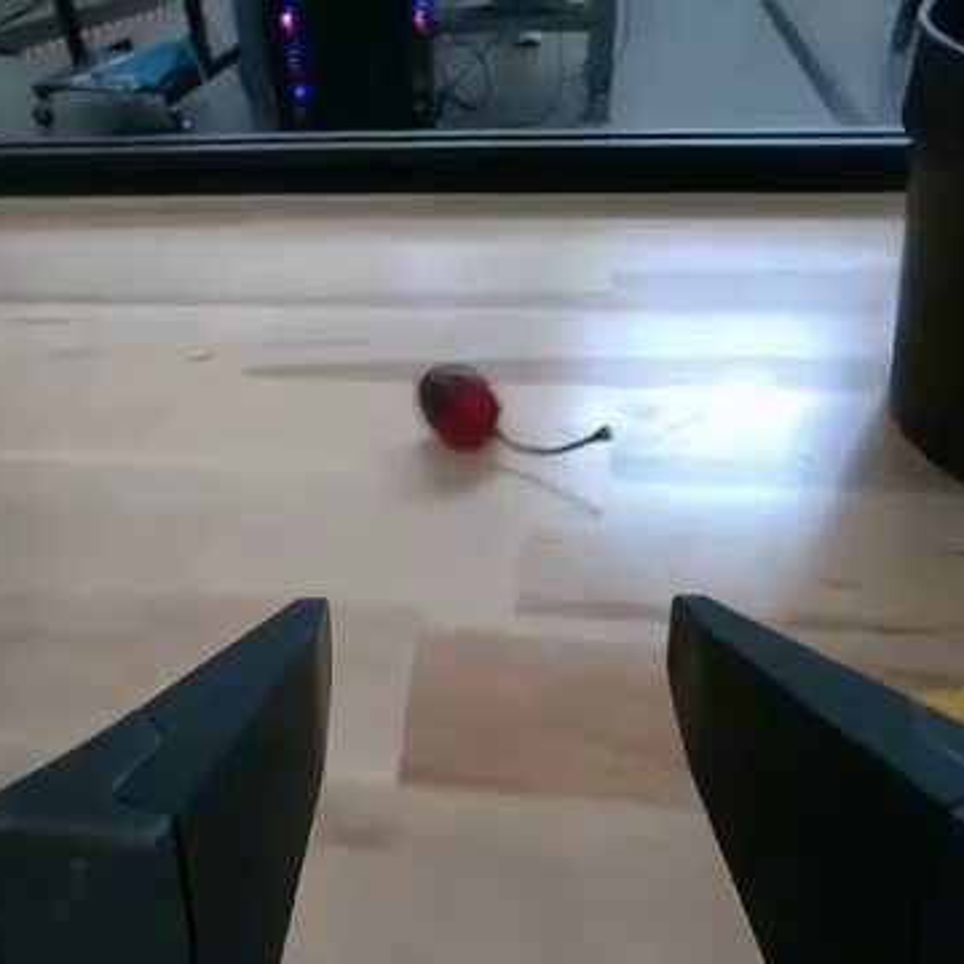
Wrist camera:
In this wrist-cam shot, is the stem at (601, 437) on the left or the right side of the fingers? Tell me briefly.
Answer: Confirmed: right.
What is the fingertip distance to the red strawberry-like toy at (456, 397) in inches? Tell me briefly.
Answer: Approximately 5.3 inches.
How far away along the pointing direction is the stem at (601, 437) from the gripper fingertips in inches? Tell me briefly.
Answer: Approximately 5.5 inches.
